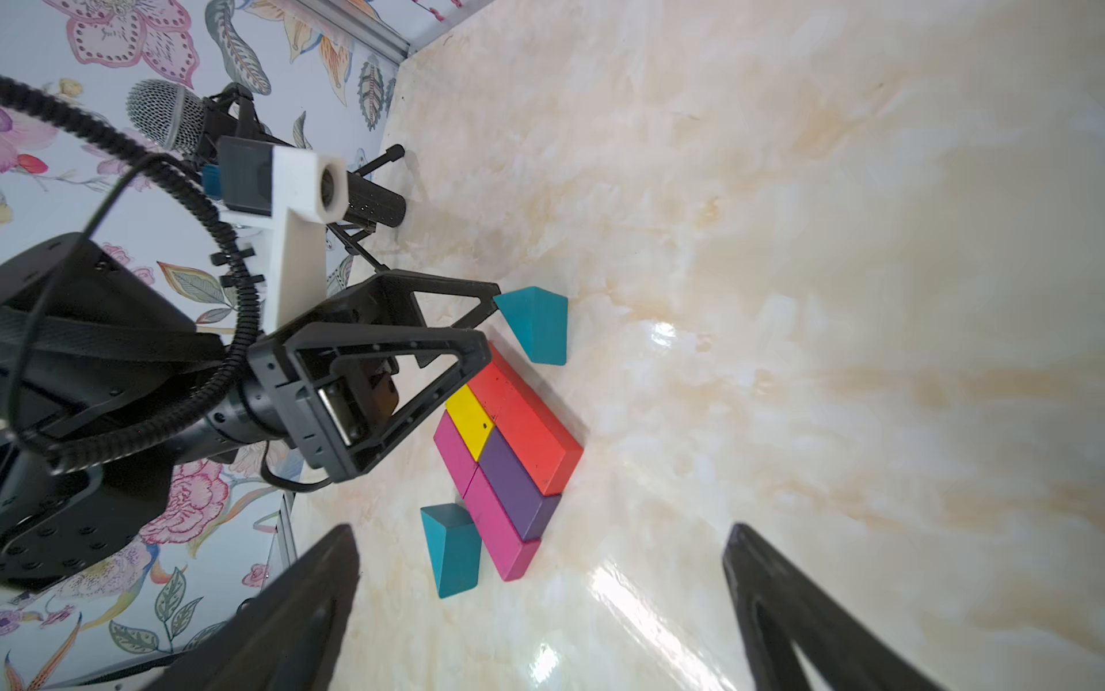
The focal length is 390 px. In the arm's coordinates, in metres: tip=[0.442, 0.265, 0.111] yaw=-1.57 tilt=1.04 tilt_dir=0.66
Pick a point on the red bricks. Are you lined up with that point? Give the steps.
Red bricks: at (531, 420)
Where the gripper would land if lowered straight down: (713, 513)
Gap right in the image ~ -0.096 m
Gap up in the image ~ 0.039 m
Image right, in the arm's axes = (cos(yaw), sin(yaw)) = (cos(-1.57), sin(-1.57)) = (0.001, -1.000)
Image up, in the arm's axes = (-sin(yaw), cos(yaw)) = (1.000, 0.001)
Move = gap right * image right + gap up * image up = -0.096 * (0.001, -1.000) + 0.039 * (1.000, 0.001) = (0.039, 0.096) m
Goal = tip + move = (0.442, 0.265) + (0.039, 0.096) = (0.481, 0.361) m
Distance to move = sqrt(0.039**2 + 0.096**2) = 0.104 m
Lined up (within 0.02 m)? 0.104 >= 0.02, so no
